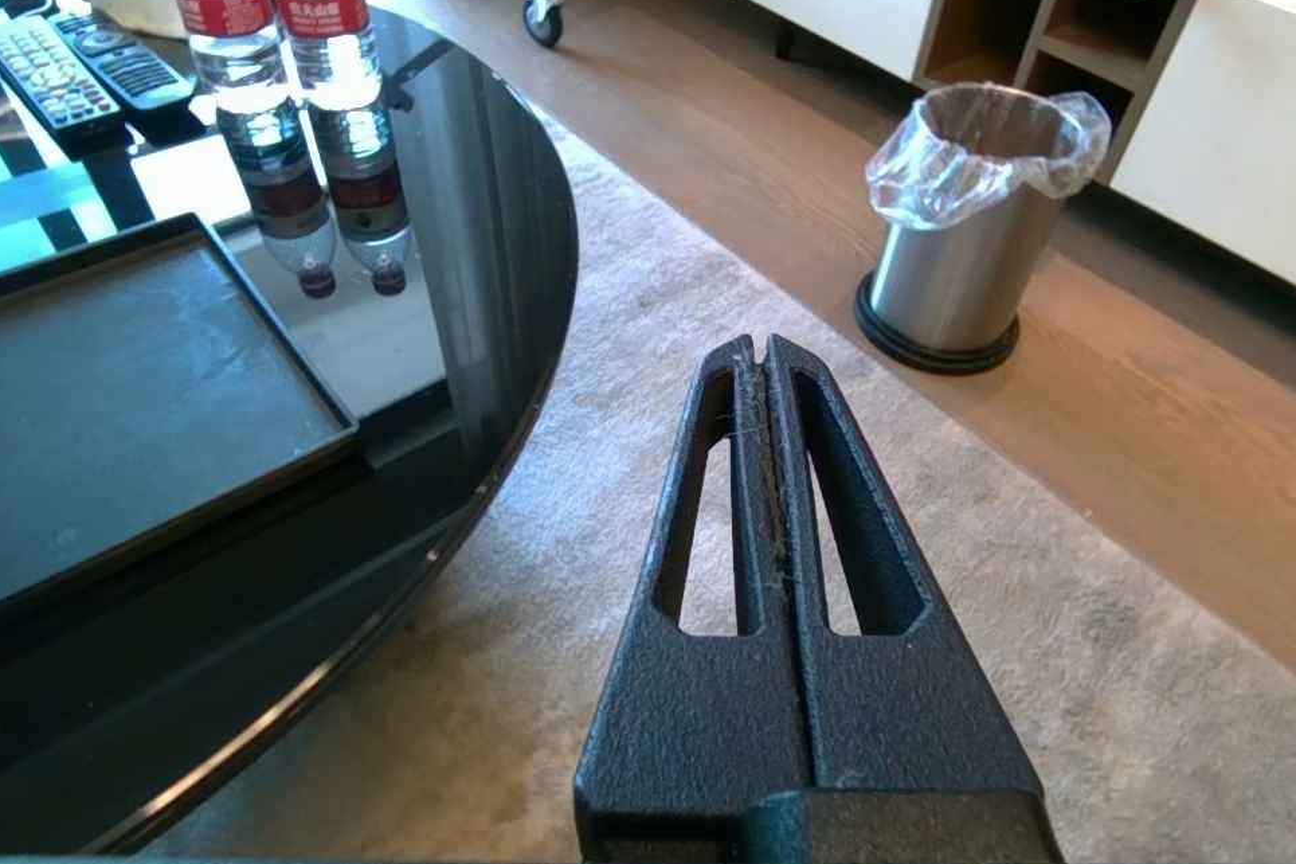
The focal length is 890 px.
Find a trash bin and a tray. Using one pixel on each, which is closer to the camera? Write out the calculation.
Trash bin: pixel (948, 203), depth ≈ 94.7 cm
Tray: pixel (71, 405), depth ≈ 44.0 cm
Depths: 44.0 < 94.7
Closer: tray
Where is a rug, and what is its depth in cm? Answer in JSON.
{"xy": [1205, 767], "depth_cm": 85.0}
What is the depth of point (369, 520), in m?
0.41
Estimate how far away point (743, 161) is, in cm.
152.6
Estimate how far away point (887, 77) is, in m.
1.76
